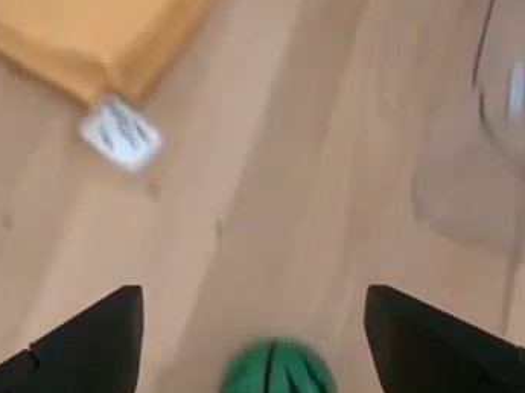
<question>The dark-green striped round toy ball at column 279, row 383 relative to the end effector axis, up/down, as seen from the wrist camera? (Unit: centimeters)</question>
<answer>10.5 cm down</answer>
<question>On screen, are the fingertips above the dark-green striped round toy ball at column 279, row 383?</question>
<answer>yes</answer>
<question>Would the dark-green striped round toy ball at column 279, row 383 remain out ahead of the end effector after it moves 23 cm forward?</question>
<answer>no</answer>
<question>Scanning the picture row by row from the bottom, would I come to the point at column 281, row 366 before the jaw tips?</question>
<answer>yes</answer>
